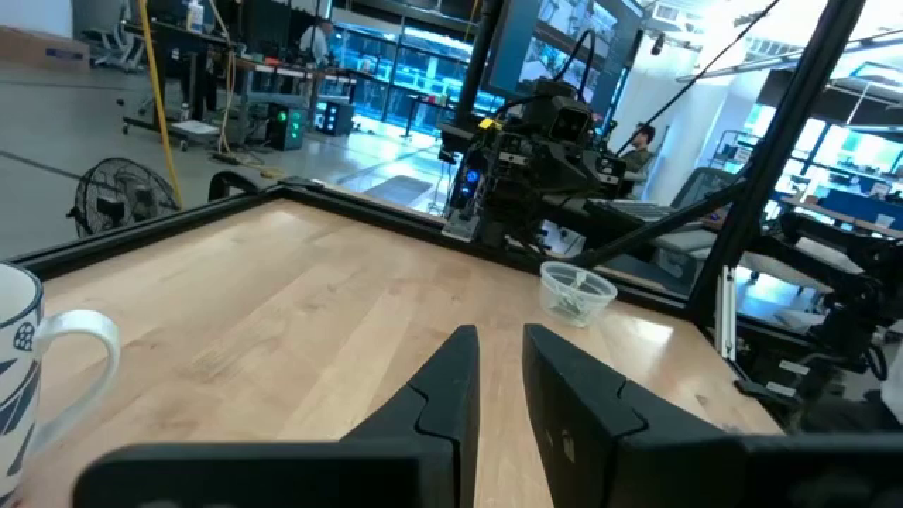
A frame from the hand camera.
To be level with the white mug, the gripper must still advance eight centimetres.
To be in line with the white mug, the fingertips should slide twenty centimetres left.
